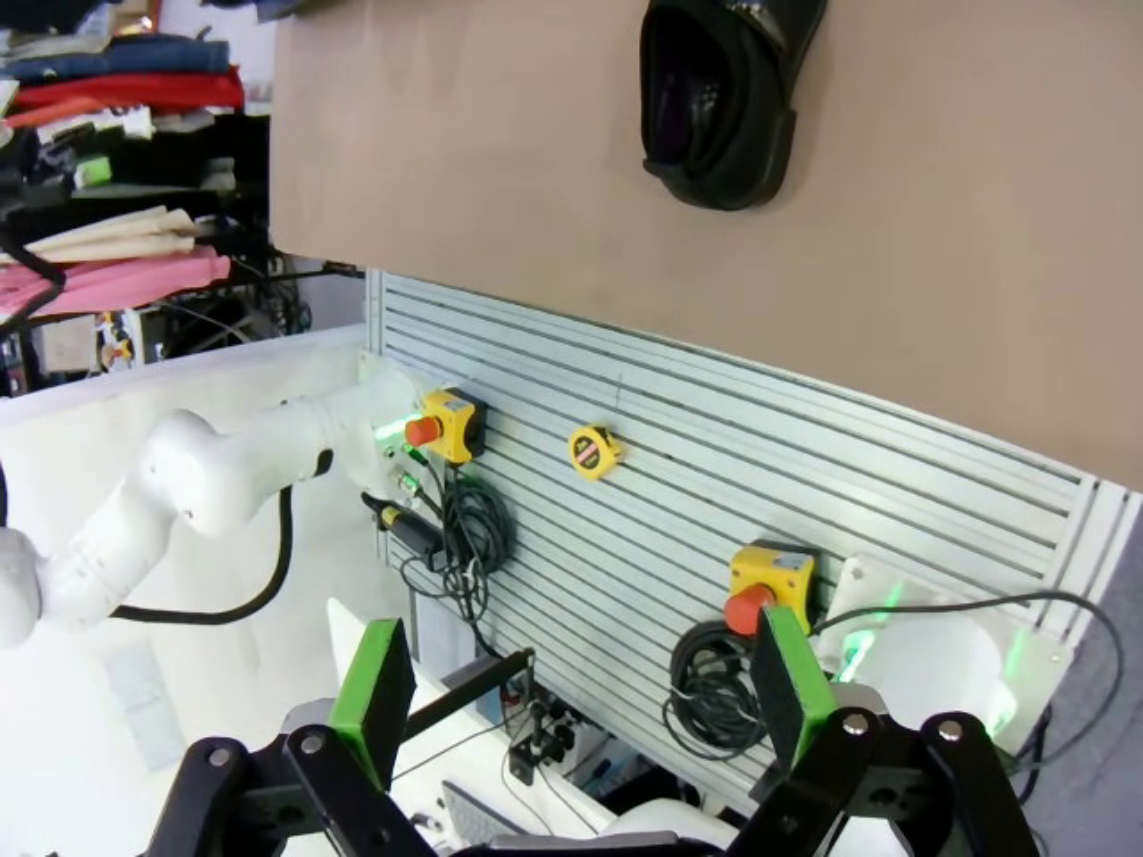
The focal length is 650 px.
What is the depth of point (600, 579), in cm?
81.4
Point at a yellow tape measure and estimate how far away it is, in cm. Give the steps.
Location: (593, 452)
Opposite edges: (574, 432), (611, 469)
Span in pixels = √((611 - 574)² + (469 - 432)²) = 52 px
True span ≈ 6.1 cm
Distance = focal length · true span / span in pixels = 650 · 6.1 / 52 = 76.2 cm
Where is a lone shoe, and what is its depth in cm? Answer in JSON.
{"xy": [724, 91], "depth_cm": 33.4}
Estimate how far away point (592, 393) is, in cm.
74.2
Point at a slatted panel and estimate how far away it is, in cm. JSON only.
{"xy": [715, 465], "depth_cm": 65.5}
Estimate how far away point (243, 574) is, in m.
1.995
